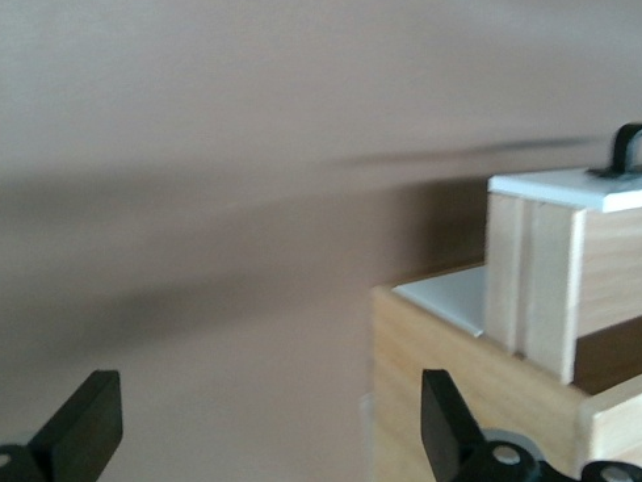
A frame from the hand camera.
Operator: In the direction the gripper is pointing, how far off is the handle @ x=625, y=143, in millimetres? Digits only.
Robot: 187
Operator: Across and up/down, how far is the handle @ x=625, y=143 from where the TCP is pointing, in millimetres?
Robot: 228 to the right, then 77 up
